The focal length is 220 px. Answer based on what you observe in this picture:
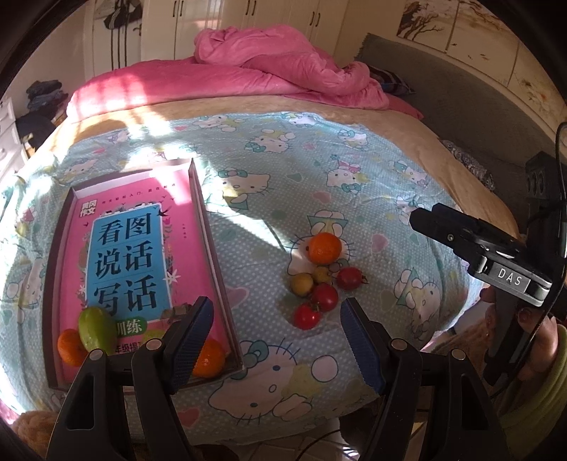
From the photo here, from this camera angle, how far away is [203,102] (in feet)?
1.704

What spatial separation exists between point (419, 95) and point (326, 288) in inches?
67.47

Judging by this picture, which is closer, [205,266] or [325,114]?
[205,266]

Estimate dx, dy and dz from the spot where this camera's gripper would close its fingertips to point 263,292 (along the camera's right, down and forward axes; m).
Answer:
(-0.017, 0.019, 0.103)

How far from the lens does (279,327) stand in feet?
0.697

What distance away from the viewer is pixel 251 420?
0.160 metres

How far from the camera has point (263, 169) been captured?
0.368m

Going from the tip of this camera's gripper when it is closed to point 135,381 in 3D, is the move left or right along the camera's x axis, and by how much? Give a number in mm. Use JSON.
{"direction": "left", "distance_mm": 47}

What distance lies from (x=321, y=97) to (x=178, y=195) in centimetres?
73.3

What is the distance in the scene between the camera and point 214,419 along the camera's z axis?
151 millimetres

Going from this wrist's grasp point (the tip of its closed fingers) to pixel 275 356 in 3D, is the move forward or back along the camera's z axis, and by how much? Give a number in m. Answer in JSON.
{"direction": "forward", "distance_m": 0.064}

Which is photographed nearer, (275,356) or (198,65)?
(275,356)

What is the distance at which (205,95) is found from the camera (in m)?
0.573

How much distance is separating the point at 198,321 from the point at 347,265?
0.223 metres

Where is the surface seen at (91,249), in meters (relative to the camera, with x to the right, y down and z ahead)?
(-0.242, 0.009, 0.204)

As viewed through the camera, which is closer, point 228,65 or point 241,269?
point 241,269

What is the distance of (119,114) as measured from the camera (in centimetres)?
45.2

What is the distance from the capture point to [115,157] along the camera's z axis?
0.319 metres

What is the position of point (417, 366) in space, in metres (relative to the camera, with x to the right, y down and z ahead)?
(0.049, 0.044, 0.058)

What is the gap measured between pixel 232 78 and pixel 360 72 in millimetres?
521

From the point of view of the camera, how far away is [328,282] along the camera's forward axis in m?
0.244

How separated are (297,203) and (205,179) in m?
0.148

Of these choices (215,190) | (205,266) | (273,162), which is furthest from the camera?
(273,162)

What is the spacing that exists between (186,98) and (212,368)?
2.452 ft

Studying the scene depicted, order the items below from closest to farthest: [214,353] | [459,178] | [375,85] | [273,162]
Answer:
[214,353]
[273,162]
[459,178]
[375,85]

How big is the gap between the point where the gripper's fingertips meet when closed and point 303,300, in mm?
114

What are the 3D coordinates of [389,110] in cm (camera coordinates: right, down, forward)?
(63.1, -75.7, 97.2)
